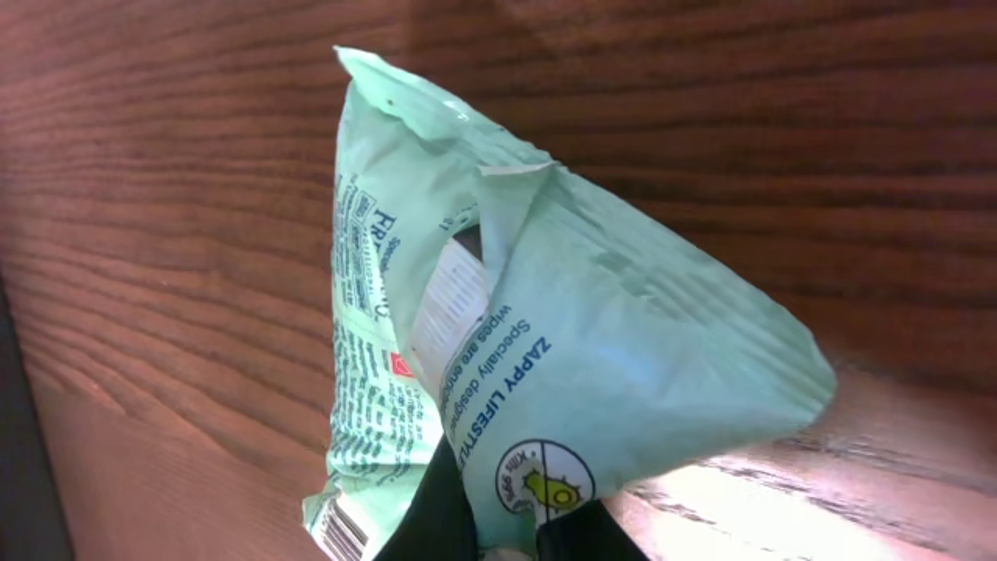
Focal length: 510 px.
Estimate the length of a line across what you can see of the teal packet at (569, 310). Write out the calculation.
Actual span ≈ 7.0 cm
Edge pixels: (433, 84), (665, 471)
Span in pixels = sqrt((665 - 433)^2 + (471 - 84)^2) = 451 px
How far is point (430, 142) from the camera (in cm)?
8.4
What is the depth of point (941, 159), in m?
0.069
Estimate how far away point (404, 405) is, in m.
0.093
